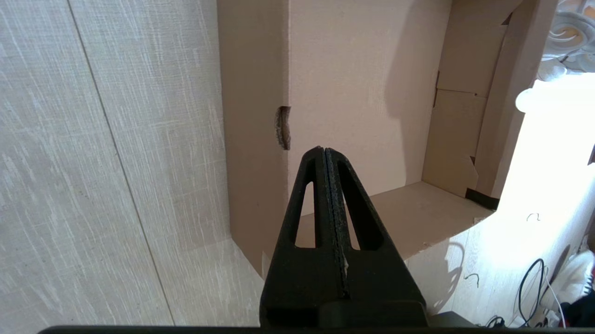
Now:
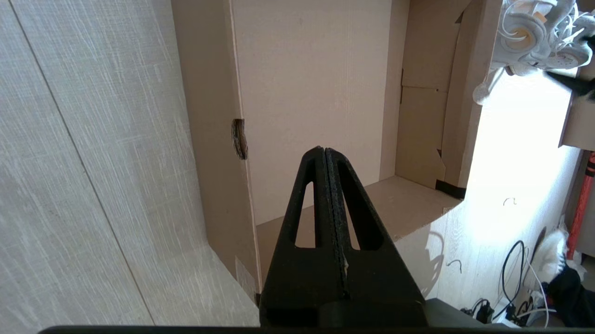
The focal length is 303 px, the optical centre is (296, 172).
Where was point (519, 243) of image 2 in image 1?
[539, 261]
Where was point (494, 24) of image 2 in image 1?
[547, 26]
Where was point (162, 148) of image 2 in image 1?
[194, 135]
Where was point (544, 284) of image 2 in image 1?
[564, 304]
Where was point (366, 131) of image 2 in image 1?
[398, 132]
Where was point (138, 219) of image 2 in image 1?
[164, 207]
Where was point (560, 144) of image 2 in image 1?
[590, 161]
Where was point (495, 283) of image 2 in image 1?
[511, 300]
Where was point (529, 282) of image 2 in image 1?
[547, 302]
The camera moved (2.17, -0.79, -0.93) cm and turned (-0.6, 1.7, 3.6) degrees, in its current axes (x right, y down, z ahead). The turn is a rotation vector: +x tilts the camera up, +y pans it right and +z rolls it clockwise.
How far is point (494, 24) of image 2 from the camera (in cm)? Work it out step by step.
Same point in image 1: (547, 26)
Lens distortion: small
Corrected for the turn = (547, 26) rotated by (0.6, -1.7, -3.6) degrees = (524, 11)
Disparity in x = 524 − 494 = 30 px
Pixels from centre = 524 − 296 = 228 px
Depth = (focal length × move right − pixels from centre × move ahead) / disparity = (303 × 2.17 − 228 × (-0.93)) / 30 = (657.51 − (-212.04)) / 30 = 869.55 / 30 = 29.0 cm
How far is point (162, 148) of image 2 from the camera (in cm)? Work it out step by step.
Same point in image 1: (194, 135)
Lens distortion: small
Corrected for the turn = (194, 135) rotated by (0.6, -1.7, -3.6) degrees = (182, 138)
Disparity in x = 182 − 162 = 20 px
Pixels from centre = 182 − 296 = -114 px
Depth = (focal length × move right − pixels from centre × move ahead) / disparity = (303 × 2.17 − (-114) × (-0.93)) / 20 = (657.51 − 106.02) / 20 = 551.49 / 20 = 27.6 cm
